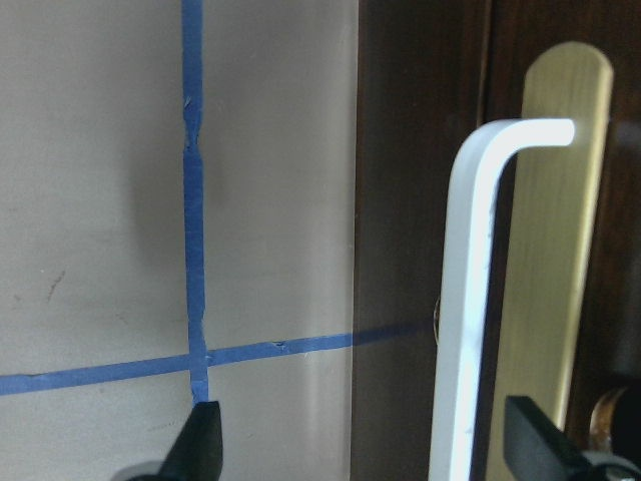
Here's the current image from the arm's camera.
| camera depth of the brass plate at [546, 250] | 0.140 m |
